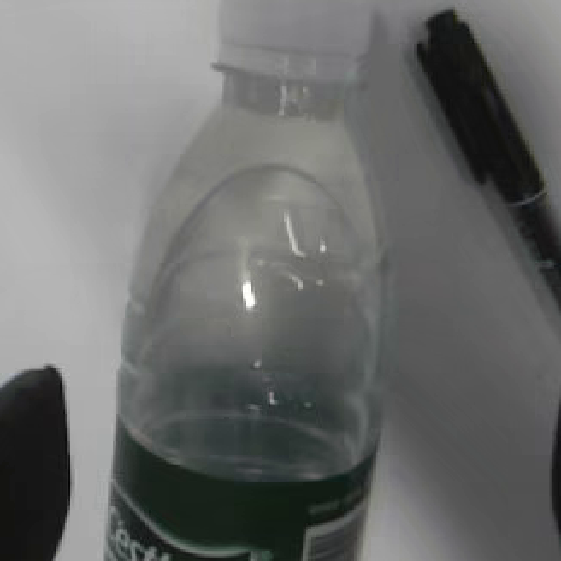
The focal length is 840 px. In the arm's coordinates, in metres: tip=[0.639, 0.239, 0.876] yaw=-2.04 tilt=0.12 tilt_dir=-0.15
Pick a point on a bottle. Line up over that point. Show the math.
Bottle: at (253, 337)
Spot straight below the gripper: (314, 317)
Offset right in the picture: about -0.012 m
Offset up in the picture: about -0.003 m
Picture right, in the arm's axes = (cos(yaw), sin(yaw)) = (cos(-2.04), sin(-2.04)) = (-0.452, -0.892)
Picture up, in the arm's axes = (-sin(yaw), cos(yaw)) = (0.892, -0.452)
Move = offset right * picture right + offset up * picture up = -0.012 * (-0.452, -0.892) + (-0.003) * (0.892, -0.452) = (0.003, 0.012) m
Goal = tip + move = (0.639, 0.239) + (0.003, 0.012) = (0.642, 0.251) m
Length of the move = sqrt(0.003^2 + 0.012^2) = 0.012 m
Lined up to begin with (within 0.02 m)? 0.012 < 0.02, so yes
